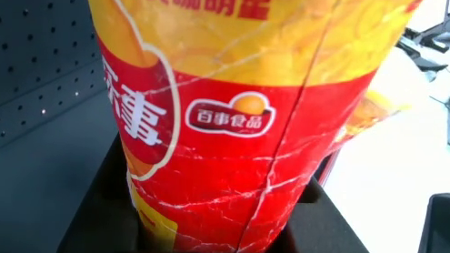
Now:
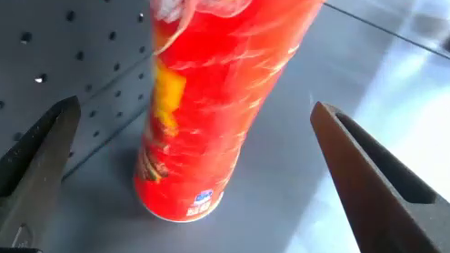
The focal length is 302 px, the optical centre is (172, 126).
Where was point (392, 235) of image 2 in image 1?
on the gripper
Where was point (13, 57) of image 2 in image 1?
[42, 39]
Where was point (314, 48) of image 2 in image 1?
hidden
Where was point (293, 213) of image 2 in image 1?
hidden
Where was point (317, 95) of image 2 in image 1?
hidden
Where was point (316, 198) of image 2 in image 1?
hidden
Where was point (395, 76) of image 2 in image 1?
hidden
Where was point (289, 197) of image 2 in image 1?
hidden
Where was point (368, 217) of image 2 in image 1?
on the gripper
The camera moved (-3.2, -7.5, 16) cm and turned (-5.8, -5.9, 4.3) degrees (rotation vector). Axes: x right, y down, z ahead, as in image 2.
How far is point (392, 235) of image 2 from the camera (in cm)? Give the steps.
Match in image 1: it moves with the camera, so can't triangulate
Depth by eye: about 7.7 cm
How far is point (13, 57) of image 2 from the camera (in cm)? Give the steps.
Match in image 1: (42, 39)
Lens distortion: small
Corrected for the turn = (42, 39) rotated by (5.8, 5.9, -4.3) degrees = (67, 18)
Parallax in x = 67 - 13 = 54 px
Pixels from centre = 67 - 172 = -105 px
Depth = (focal length * move right - pixels from centre * move ahead) / parallax = (302 * (-3.2) - (-105) * 16) / 54 = (-966.4 - (-1680)) / 54 = 713.6 / 54 = 13.2 cm
